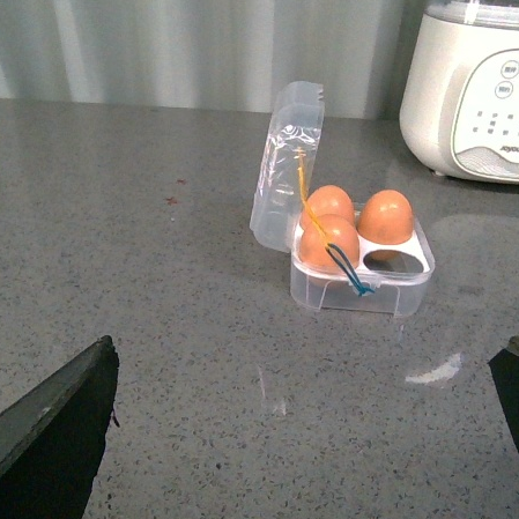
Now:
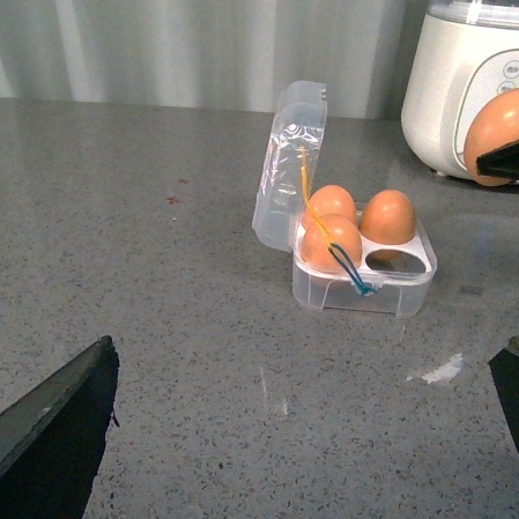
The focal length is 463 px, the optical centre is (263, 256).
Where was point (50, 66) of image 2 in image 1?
[48, 67]
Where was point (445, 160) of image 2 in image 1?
[444, 160]
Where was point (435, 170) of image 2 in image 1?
[433, 170]
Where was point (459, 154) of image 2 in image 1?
[457, 154]
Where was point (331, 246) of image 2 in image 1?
[328, 247]
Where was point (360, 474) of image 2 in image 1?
[357, 474]
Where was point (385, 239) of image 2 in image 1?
[383, 240]
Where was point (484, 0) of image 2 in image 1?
[482, 0]
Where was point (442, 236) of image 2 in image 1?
[440, 236]
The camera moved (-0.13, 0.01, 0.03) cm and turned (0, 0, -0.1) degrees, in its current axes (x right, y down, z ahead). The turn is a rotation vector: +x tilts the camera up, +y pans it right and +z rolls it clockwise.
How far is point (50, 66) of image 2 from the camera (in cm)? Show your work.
Same point in image 1: (48, 67)
Lens distortion: small
With the camera's turn undone = (48, 67) rotated by (0, 0, 0.1) degrees = (48, 67)
Shift in x = 48 - 50 = -2 px, too small to triangulate
Depth by eye ~ 71.4 cm
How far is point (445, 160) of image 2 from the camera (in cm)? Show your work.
Same point in image 1: (444, 160)
Lens distortion: small
With the camera's turn undone = (444, 160) rotated by (0, 0, 0.1) degrees = (444, 160)
Shift in x = 444 - 445 = -1 px, too small to triangulate
Depth by eye ~ 50.7 cm
